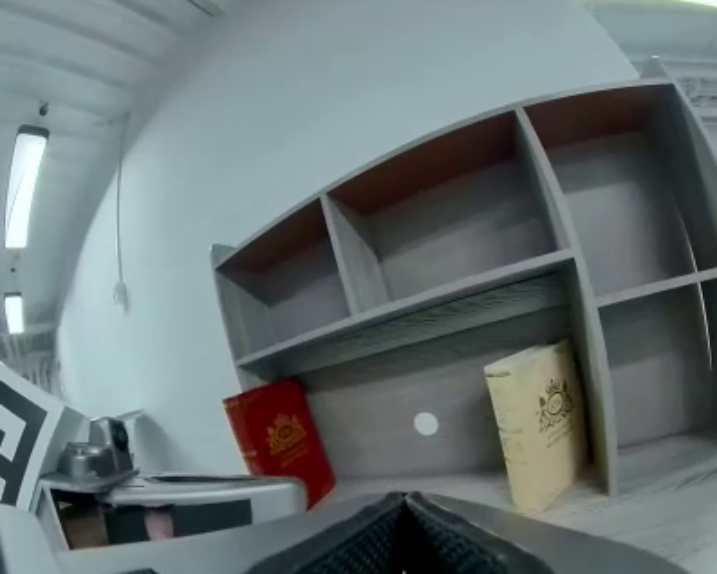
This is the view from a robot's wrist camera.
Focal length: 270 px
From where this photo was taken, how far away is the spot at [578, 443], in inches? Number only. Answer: 11.0
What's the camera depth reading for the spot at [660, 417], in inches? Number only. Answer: 9.6
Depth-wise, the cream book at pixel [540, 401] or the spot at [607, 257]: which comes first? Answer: cream book at pixel [540, 401]
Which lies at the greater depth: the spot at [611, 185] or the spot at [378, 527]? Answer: spot at [611, 185]
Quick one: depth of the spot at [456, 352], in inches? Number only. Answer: 17.6
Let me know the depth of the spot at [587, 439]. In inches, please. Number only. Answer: 11.2
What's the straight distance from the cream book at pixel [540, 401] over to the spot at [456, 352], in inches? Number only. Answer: 7.2
